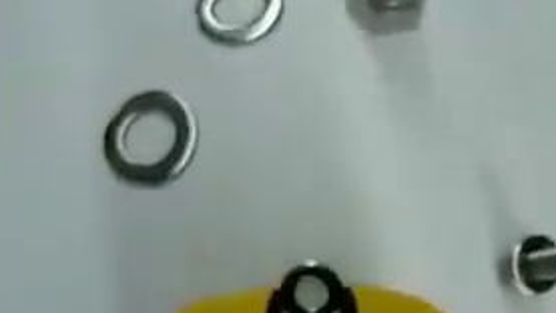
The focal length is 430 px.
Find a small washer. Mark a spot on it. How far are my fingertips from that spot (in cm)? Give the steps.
Where the fingertips would meet: at (308, 297), depth ≈ 12.5 cm
Small washer: at (255, 29), depth ≈ 16.5 cm
Forward = object depth − fingertip depth = 16.5 − 12.5 = 4.0 cm
Right of the fingertips ≈ -2.0 cm
Down from the fingertips ≈ -9.1 cm
Total distance = √(forward² + right² + down²) = √(4.0² + (-2.0)² + (-9.1)²) = 10.1 cm
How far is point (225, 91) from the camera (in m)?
0.15
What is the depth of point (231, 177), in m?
0.14
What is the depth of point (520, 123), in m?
0.14
